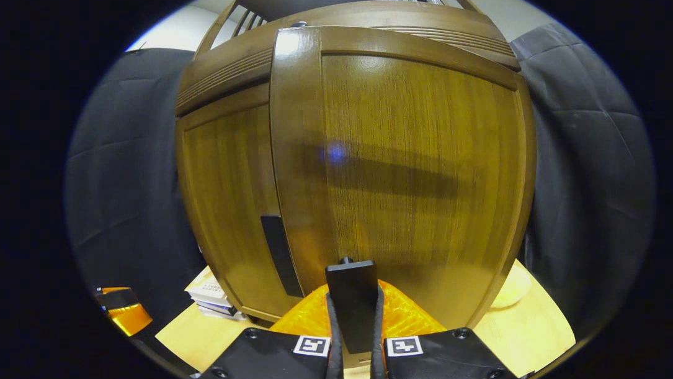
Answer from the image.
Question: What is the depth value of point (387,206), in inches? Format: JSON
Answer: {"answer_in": 8}

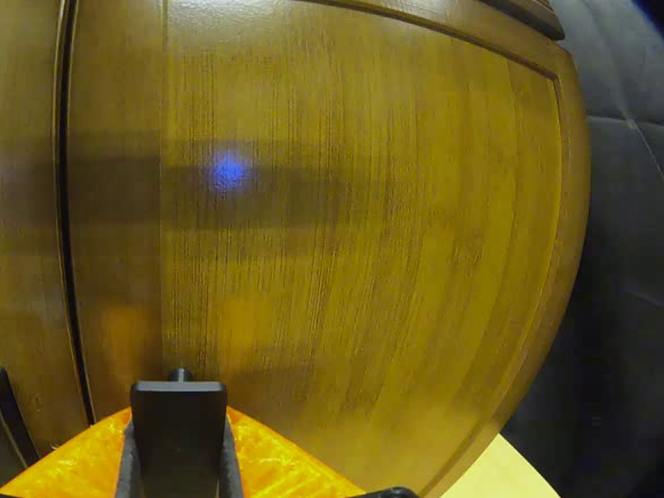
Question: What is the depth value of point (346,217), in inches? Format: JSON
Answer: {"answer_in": 6}

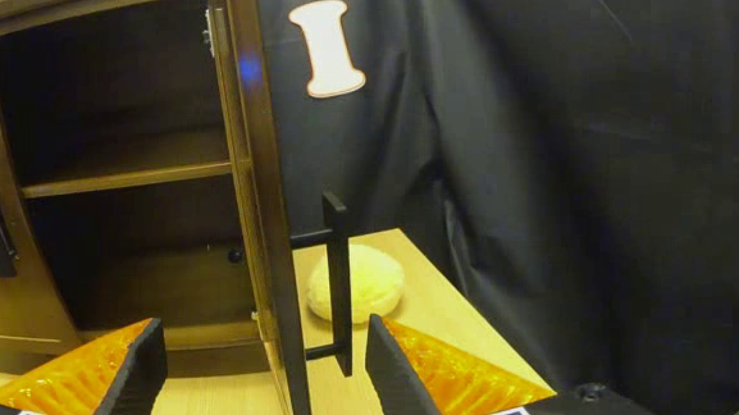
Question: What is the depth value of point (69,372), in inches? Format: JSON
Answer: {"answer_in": 4}

